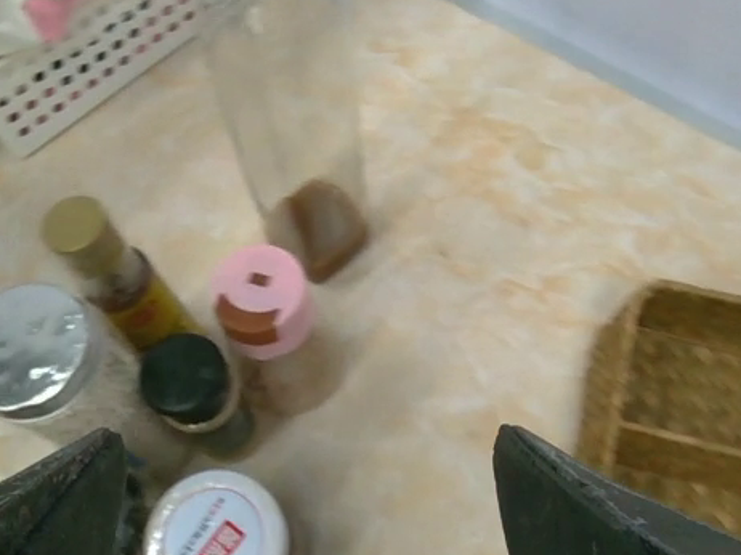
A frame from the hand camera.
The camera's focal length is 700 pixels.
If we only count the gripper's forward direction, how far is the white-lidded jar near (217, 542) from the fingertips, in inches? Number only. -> 1.8
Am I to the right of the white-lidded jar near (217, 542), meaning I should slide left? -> Yes.
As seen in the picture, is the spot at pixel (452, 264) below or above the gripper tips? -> Above.
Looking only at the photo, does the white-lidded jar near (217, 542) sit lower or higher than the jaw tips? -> Lower.
